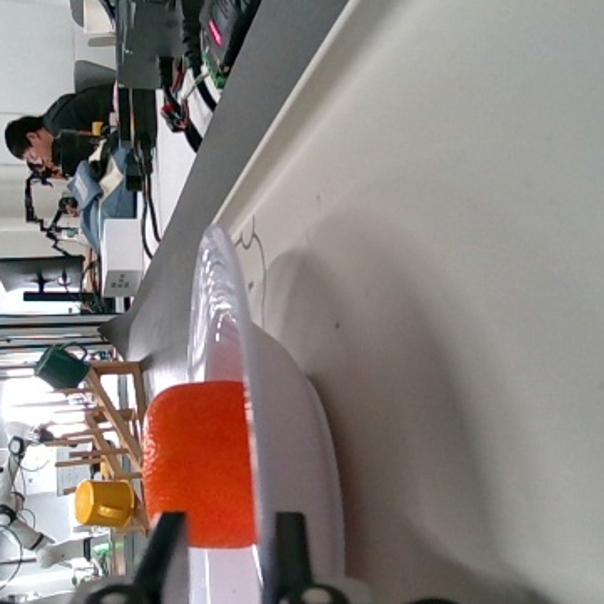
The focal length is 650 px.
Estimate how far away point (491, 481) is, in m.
0.134
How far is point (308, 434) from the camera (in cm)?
18.6
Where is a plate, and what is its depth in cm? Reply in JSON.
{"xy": [293, 460], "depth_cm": 17.5}
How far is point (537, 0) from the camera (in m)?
0.117
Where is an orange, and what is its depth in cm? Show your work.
Location: (196, 452)
Edge pixels: (188, 383), (203, 546)
Span in pixels = √((203 - 188)² + (546 - 383)²) = 164 px
Real span ≈ 6.0 cm
Depth = focal length × real span / span in pixels = 650 × 6.0 / 164 = 23.8 cm
